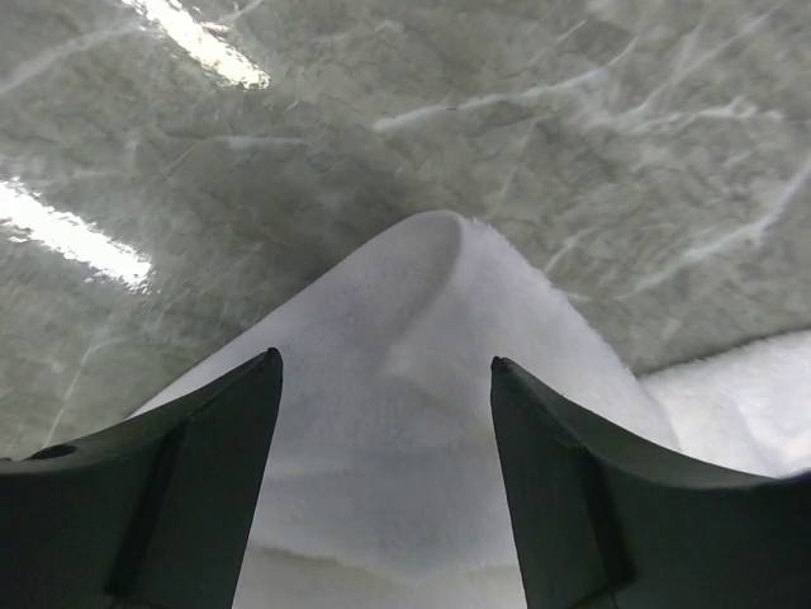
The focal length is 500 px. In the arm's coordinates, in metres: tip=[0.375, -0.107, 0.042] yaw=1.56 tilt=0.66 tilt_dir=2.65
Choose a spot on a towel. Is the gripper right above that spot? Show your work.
Towel: at (382, 510)
Spot straight below the gripper: (363, 340)
Error right in the image ≈ 0.005 m
Error up in the image ≈ -0.067 m
Image right, in the arm's axes = (cos(yaw), sin(yaw)) = (cos(1.56), sin(1.56)) = (0.011, 1.000)
Image up, in the arm's axes = (-sin(yaw), cos(yaw)) = (-1.000, 0.011)
Move = error right × image right + error up × image up = 0.005 × (0.011, 1.000) + (-0.067) × (-1.000, 0.011) = (0.067, 0.004) m
Goal = tip + move = (0.375, -0.107) + (0.067, 0.004) = (0.442, -0.103) m
Distance to move = √(0.067² + 0.004²) = 0.067 m
Lined up (within 0.02 m)? 0.067 ≥ 0.02, so no
